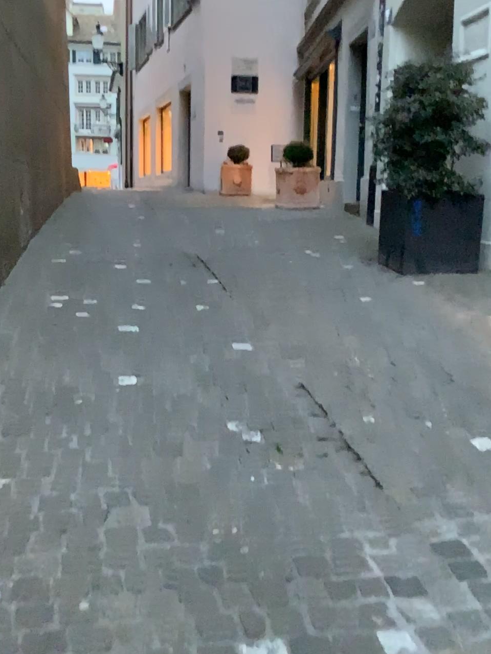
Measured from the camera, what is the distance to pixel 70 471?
2.67 m

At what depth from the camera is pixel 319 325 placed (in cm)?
468

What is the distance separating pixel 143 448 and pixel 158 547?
681 millimetres

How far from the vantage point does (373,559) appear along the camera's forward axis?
7.53 feet

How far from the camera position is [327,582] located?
217 centimetres

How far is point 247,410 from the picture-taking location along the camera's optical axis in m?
3.37

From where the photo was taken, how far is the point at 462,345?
4.28 meters

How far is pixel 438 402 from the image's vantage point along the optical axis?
3.50 m

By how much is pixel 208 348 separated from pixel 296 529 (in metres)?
1.81

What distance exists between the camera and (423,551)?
7.69 ft

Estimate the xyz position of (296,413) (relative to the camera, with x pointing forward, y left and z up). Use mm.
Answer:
(3365, -213, -359)

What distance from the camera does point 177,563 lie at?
220 centimetres

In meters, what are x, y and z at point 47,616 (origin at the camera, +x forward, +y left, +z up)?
(1.93, 0.46, -0.68)

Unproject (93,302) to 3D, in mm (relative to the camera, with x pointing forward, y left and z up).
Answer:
(4878, 909, 146)
